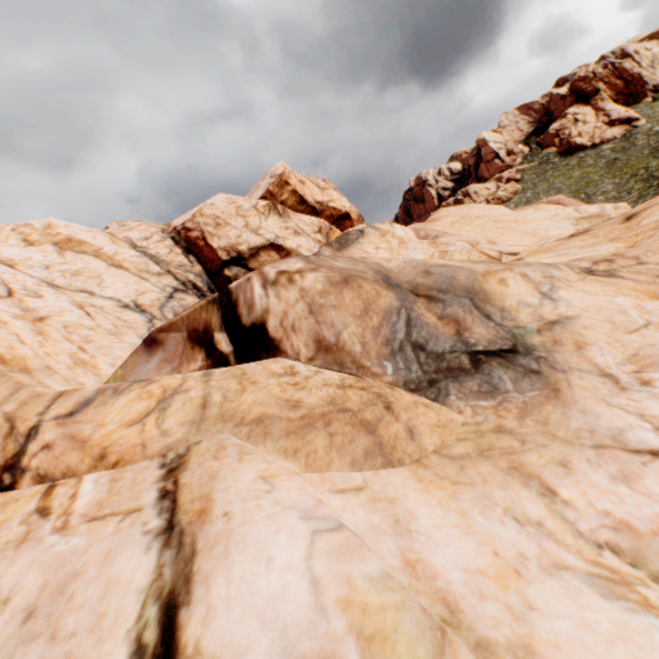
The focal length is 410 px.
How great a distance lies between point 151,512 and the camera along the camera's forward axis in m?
5.30

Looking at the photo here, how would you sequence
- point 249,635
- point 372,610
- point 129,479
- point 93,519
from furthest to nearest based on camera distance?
point 129,479
point 93,519
point 372,610
point 249,635

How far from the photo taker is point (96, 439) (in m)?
7.06

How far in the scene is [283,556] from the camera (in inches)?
172

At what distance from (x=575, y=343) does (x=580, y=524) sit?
15.7 feet

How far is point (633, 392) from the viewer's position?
7865 mm

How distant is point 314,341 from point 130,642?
20.4 ft

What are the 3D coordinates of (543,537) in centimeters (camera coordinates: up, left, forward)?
(-278, -289, 576)

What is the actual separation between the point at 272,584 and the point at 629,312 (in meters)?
10.4

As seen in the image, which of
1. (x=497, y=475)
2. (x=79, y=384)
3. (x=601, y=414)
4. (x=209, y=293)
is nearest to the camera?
(x=497, y=475)

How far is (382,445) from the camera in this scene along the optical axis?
7.54 metres

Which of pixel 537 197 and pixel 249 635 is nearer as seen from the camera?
pixel 249 635

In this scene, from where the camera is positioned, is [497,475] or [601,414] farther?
[601,414]

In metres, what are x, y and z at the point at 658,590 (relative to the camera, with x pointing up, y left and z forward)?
(-2.98, -3.78, 4.94)

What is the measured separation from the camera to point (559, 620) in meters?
4.61

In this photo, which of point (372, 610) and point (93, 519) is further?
point (93, 519)

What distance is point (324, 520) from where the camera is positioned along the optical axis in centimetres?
482

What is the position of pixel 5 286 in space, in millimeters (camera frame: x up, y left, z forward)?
(1383, 10239, 13071)

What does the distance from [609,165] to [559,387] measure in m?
70.2

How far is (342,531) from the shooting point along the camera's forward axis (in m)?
4.62

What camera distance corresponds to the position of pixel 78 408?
7517 mm

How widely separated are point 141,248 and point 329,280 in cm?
1492

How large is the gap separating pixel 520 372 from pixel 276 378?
16.5 ft
